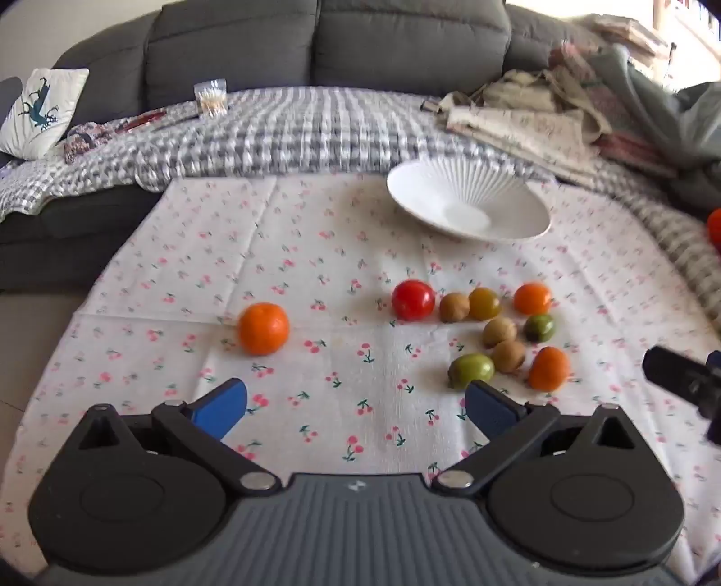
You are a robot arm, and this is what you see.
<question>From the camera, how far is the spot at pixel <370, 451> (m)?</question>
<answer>I'd say 0.207 m.</answer>
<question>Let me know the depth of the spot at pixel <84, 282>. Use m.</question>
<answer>Estimated at 0.632 m.</answer>
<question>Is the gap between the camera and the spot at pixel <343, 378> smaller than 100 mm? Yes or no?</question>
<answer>no</answer>
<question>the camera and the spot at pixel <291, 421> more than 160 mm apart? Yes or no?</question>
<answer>yes</answer>
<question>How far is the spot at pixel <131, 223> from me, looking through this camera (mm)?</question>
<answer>Depth: 512 mm.</answer>
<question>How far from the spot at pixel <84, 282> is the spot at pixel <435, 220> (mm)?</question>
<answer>The distance is about 811 mm.</answer>
